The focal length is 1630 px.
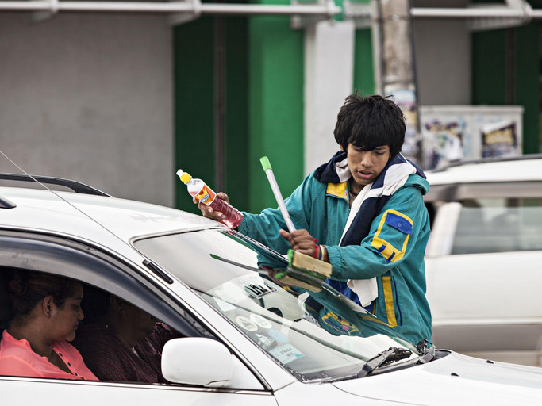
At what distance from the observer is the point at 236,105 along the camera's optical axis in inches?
1034

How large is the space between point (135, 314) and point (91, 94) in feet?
66.4

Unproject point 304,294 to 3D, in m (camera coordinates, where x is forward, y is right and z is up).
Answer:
(5.89, 0.12, -0.33)

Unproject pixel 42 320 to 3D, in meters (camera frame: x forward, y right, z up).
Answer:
(5.39, -0.76, -0.39)

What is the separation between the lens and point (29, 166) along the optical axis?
25071mm

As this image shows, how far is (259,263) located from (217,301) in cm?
103

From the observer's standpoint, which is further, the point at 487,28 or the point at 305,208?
the point at 487,28

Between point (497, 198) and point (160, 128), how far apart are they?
15.7 meters

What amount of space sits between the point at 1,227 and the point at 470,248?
6327 millimetres

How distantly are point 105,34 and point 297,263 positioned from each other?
1984 cm

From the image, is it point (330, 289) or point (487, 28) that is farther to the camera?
point (487, 28)

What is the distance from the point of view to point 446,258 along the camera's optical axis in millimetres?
10857

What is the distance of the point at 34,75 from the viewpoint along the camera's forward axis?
24.9 metres

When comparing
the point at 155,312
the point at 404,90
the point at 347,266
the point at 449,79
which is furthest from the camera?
the point at 449,79

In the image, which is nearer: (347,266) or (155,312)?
(155,312)

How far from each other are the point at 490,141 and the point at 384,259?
1625 centimetres

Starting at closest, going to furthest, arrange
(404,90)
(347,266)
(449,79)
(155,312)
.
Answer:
(155,312) → (347,266) → (404,90) → (449,79)

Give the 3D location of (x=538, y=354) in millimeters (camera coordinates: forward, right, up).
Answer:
(10676, 1752, -990)

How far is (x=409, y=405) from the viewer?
4679 mm

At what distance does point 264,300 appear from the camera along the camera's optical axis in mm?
5445

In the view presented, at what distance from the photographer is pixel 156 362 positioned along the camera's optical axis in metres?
5.43

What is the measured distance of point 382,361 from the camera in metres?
5.35

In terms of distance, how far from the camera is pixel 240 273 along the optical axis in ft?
18.5
